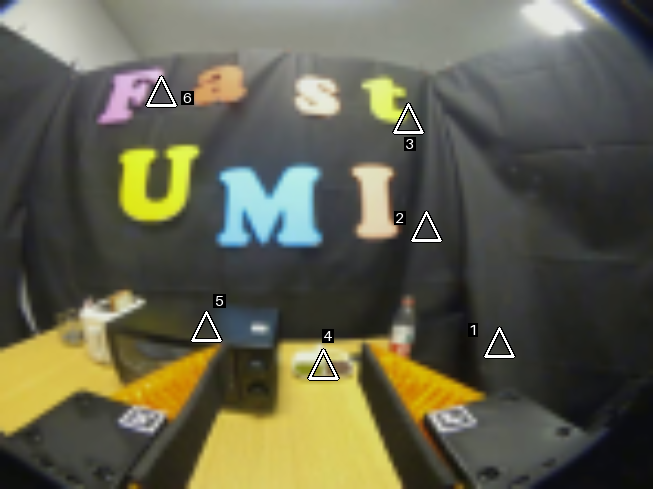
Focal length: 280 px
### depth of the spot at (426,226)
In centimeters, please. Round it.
104 cm

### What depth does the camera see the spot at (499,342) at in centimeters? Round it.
77 cm

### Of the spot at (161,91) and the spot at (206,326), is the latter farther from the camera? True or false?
False

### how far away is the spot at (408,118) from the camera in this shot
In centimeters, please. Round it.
112 cm

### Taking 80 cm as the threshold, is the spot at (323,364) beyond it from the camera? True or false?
False

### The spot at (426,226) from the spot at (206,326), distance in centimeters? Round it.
87 cm

